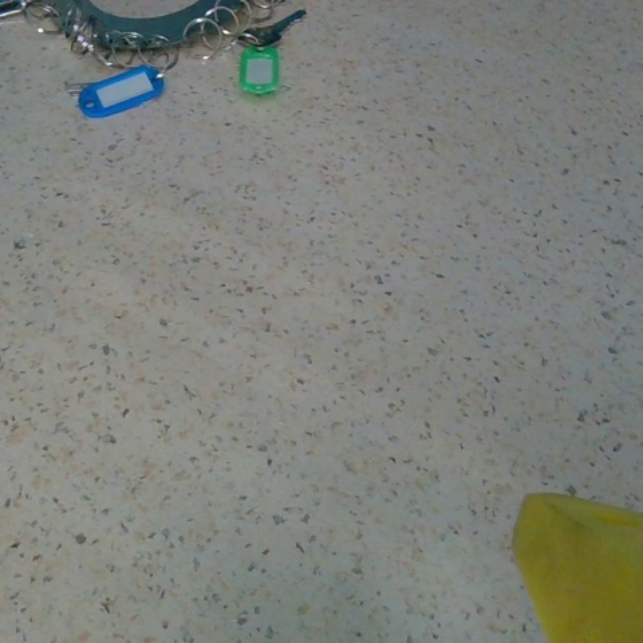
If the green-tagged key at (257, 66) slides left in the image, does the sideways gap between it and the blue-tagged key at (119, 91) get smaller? yes
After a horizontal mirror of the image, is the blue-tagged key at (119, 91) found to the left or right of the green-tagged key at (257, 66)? right
